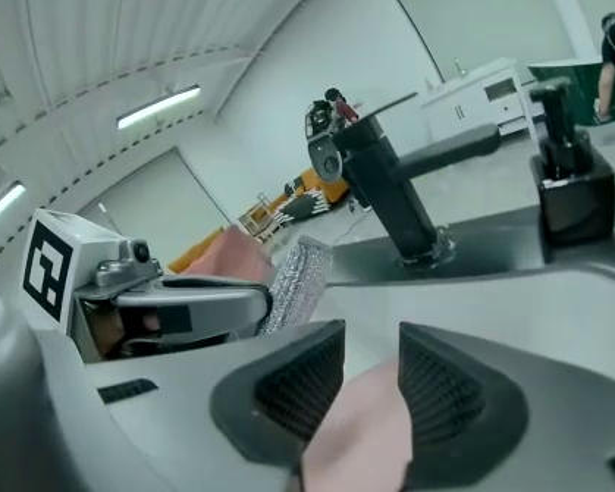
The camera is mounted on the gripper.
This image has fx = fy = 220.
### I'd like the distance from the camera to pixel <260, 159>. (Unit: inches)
I'd say 167.1 in.

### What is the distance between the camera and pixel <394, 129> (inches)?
About 96.5 in from the camera.

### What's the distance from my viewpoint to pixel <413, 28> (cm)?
Maybe 154.4 cm.

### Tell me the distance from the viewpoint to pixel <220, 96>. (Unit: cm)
It's roughly 368.6 cm from the lens.

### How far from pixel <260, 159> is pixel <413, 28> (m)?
Just about 3.410 m.

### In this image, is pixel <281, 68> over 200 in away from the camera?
no

